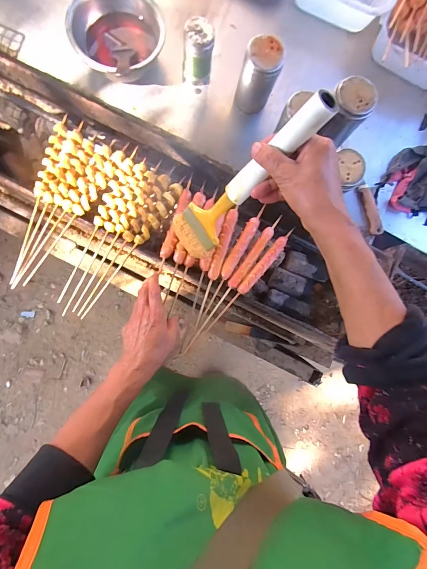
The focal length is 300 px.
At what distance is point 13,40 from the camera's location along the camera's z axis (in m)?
0.534

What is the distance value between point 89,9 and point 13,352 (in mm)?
1148

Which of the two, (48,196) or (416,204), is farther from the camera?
(416,204)

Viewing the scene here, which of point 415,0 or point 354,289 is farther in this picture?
point 415,0

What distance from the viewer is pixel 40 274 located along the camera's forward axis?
1.206 meters

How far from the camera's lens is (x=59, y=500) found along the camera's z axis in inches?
10.24

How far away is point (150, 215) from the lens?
0.506m

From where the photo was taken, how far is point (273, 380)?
1.296m

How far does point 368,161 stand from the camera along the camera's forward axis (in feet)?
1.959

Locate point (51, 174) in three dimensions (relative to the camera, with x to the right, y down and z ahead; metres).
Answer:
(-0.270, -0.184, 0.502)

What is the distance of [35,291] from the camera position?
1.213 m

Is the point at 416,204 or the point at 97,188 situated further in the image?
the point at 416,204

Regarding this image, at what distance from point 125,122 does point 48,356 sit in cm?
101.5

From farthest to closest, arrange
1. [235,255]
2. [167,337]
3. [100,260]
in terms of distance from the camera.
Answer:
[100,260], [235,255], [167,337]

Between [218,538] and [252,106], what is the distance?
2.039 ft

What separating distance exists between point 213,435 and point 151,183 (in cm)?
40.4

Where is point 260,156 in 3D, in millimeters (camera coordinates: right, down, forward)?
(49, -133, 315)

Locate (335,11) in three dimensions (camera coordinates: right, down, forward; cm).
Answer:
(23.2, -51.7, 57.1)

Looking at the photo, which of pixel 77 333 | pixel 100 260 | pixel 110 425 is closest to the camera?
pixel 110 425

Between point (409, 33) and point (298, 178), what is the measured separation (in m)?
0.499

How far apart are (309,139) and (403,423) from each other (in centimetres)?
27.5

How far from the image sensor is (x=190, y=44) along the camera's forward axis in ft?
1.599

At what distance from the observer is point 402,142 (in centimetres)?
61.6
